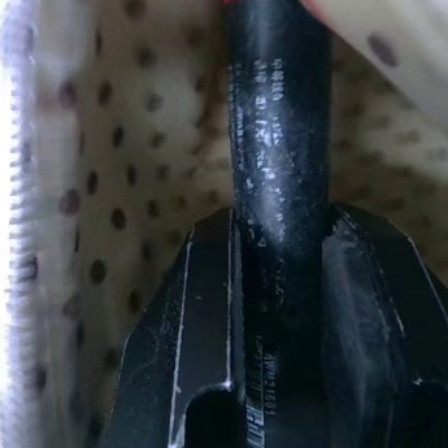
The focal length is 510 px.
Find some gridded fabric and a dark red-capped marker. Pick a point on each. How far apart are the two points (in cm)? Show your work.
Gridded fabric: pixel (135, 105), depth ≈ 9.1 cm
Dark red-capped marker: pixel (279, 44), depth ≈ 7.7 cm
Offset in the image plane ≈ 2.5 cm
Depth offset = 9.1 - 7.7 = 1.4 cm
Straight-line distance = √(offset in the image plane² + depth offset²) = √(2.5² + 1.4²) = 2.9 cm
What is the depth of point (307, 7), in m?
0.073
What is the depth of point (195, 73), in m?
0.098
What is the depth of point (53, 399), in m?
0.066
